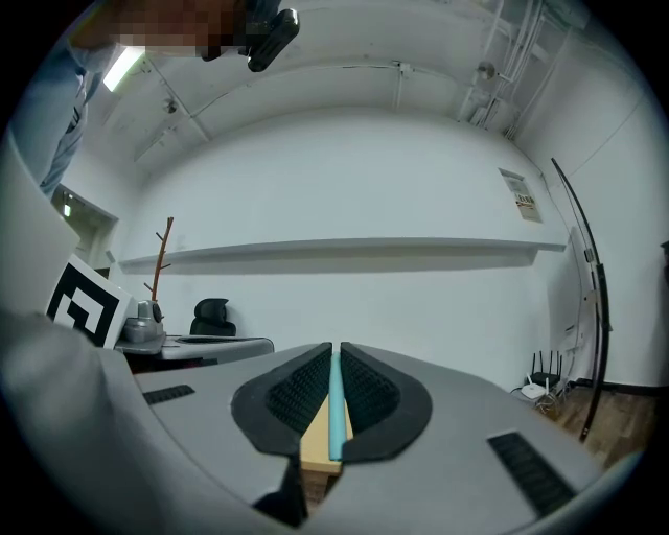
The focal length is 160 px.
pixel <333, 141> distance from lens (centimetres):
109.4
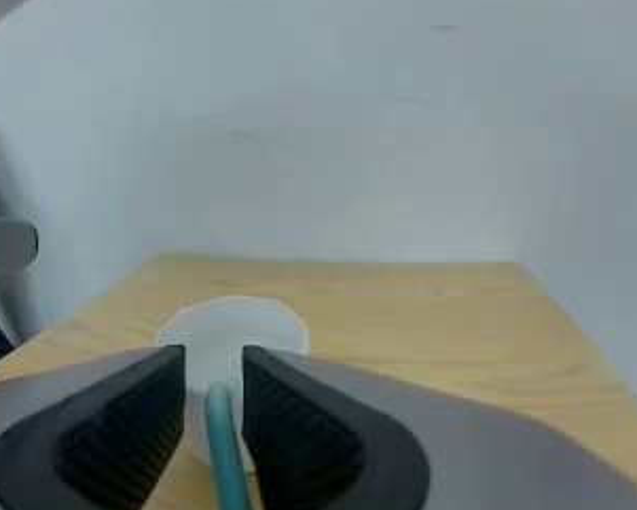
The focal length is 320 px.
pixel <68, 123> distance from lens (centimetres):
46.8
